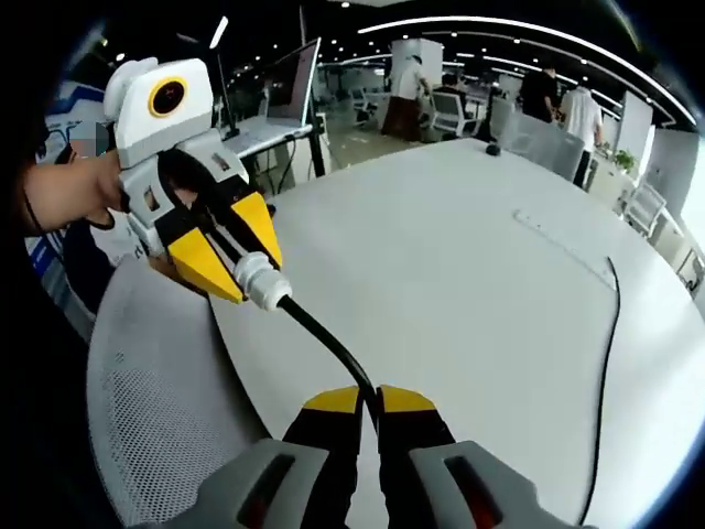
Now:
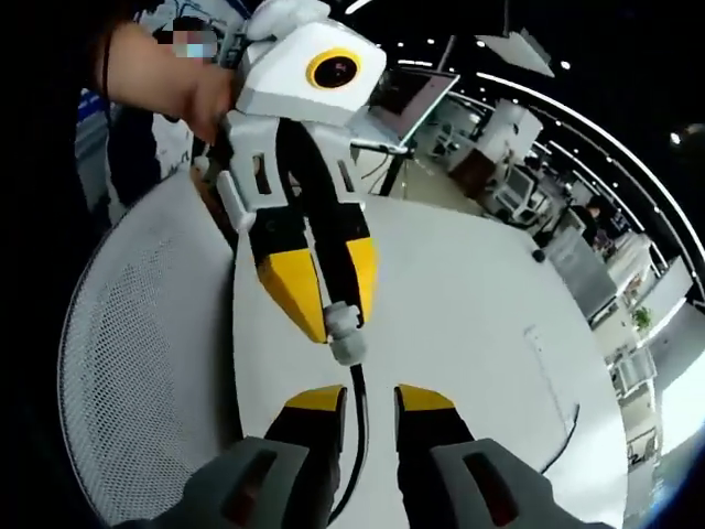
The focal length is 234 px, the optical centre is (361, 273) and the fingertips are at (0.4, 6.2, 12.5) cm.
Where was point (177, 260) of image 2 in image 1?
[155, 326]
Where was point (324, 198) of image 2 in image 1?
[209, 187]
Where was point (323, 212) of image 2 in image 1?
[212, 197]
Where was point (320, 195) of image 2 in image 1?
[206, 188]
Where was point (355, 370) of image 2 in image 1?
[286, 305]
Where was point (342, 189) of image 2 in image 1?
[219, 172]
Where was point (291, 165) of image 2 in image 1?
[180, 182]
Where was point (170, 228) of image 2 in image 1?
[134, 303]
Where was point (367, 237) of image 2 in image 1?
[251, 194]
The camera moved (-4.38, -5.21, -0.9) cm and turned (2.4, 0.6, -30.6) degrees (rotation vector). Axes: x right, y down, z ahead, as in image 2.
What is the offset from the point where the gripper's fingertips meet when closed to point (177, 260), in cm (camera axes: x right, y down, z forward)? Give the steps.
Same point in image 1: (155, 326)
Lens distortion: too large to triangulate
Depth ≈ 20.7 cm
Right of the camera ≈ -21.0 cm
Down from the camera ≈ -1.5 cm
Offset = (right, down, depth) - fingertips = (-21.0, -1.5, 20.7) - (0.4, 6.2, 12.5) = (-21.4, -7.7, 8.2) cm
Is that point where the fingertips would close? no
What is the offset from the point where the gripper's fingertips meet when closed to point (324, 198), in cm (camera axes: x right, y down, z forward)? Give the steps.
Same point in image 1: (209, 187)
Lens distortion: too large to triangulate
Depth ≈ 13.2 cm
Right of the camera ≈ -2.2 cm
Down from the camera ≈ -4.4 cm
Offset = (right, down, depth) - fingertips = (-2.2, -4.4, 13.2) - (0.4, 6.2, 12.5) = (-2.6, -10.6, 0.7) cm
Is that point where the fingertips would close? no
